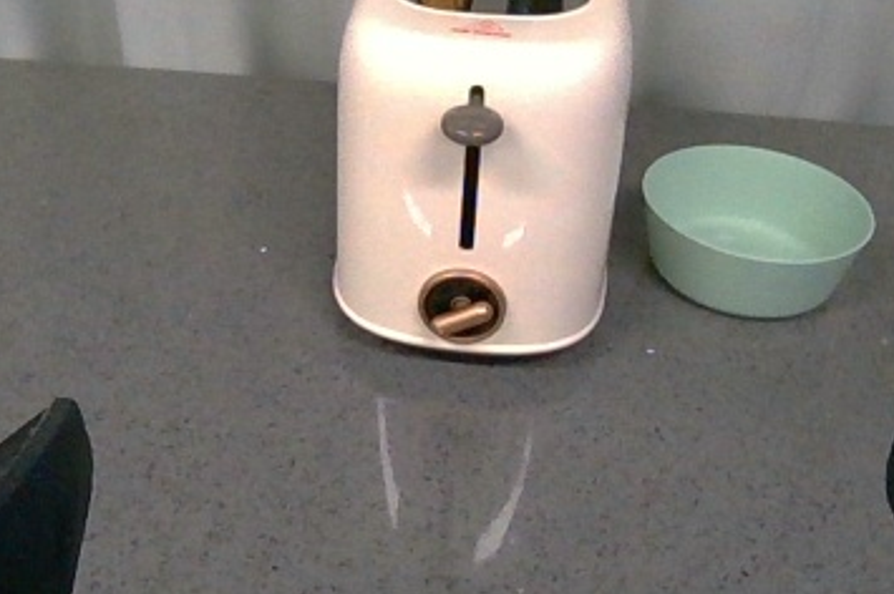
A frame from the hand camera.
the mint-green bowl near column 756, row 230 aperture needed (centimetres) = 11
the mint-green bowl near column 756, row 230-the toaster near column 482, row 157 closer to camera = toaster
